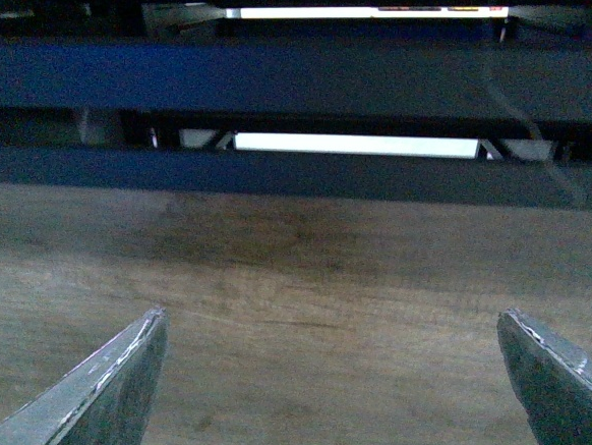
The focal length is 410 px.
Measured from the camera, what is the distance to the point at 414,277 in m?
0.249

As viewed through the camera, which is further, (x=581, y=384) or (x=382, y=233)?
(x=382, y=233)

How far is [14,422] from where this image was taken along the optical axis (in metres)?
0.063

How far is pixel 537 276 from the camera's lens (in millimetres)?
235

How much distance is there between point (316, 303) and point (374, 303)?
0.121 feet

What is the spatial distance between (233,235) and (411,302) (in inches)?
4.72

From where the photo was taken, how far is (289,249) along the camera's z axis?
256mm

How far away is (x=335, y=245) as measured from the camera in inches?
9.93

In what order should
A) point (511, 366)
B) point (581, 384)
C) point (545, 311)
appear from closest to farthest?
point (581, 384) → point (511, 366) → point (545, 311)

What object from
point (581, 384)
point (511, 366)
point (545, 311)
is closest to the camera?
point (581, 384)

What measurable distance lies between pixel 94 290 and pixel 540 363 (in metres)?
0.269

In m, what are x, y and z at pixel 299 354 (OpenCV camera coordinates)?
(0.002, 0.090, 0.273)

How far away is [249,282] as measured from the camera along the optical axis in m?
0.263

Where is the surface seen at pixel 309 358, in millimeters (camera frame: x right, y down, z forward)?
(9, 93, 273)

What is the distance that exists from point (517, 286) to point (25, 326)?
0.331 meters

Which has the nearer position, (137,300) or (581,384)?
(581,384)

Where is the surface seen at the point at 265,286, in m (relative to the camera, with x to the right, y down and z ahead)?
(-0.019, 0.042, 0.262)

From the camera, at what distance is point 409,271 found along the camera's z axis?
0.817 ft

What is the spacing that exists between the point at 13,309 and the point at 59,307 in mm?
37

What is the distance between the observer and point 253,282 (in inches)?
10.33

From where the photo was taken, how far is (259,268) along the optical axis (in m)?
0.260

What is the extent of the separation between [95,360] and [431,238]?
0.675ft

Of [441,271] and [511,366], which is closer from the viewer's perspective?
[511,366]
